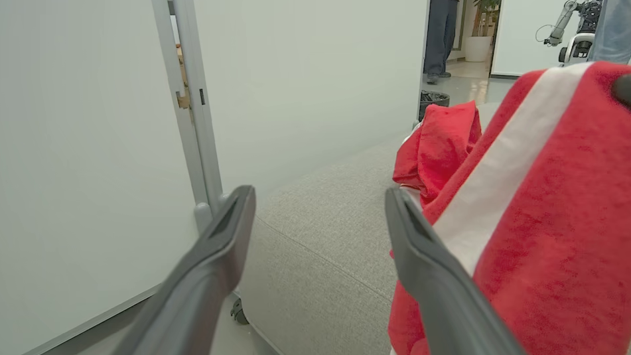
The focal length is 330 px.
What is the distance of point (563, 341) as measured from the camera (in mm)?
117

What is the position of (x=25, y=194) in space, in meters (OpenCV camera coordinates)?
(-0.493, 0.028, 0.528)

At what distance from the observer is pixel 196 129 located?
72.7 cm

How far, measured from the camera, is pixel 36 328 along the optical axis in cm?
58.7

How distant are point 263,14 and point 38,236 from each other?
2.146ft

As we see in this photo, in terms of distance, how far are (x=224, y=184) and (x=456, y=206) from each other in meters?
0.720

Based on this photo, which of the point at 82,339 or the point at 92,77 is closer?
the point at 92,77

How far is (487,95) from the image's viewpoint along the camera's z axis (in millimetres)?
2845

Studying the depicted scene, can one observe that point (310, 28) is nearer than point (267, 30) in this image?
No

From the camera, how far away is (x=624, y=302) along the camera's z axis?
112 mm

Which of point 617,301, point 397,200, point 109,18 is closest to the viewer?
point 397,200

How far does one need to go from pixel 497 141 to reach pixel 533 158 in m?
0.016

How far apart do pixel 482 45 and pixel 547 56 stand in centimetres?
86.4

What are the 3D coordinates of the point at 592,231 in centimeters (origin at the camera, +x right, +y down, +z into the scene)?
(10.1, 2.0, 11.7)

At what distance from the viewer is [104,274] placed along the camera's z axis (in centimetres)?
65.7

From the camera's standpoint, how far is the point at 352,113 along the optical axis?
1.118m

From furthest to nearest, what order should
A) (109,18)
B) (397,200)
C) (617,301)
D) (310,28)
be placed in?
(310,28), (109,18), (617,301), (397,200)

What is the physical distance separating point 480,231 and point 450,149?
27.9 cm

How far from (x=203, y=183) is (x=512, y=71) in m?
3.717

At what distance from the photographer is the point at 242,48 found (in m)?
0.756

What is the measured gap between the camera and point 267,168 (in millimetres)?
904

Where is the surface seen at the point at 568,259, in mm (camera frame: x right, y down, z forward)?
(94, 30, 119)

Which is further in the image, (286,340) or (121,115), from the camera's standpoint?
(121,115)
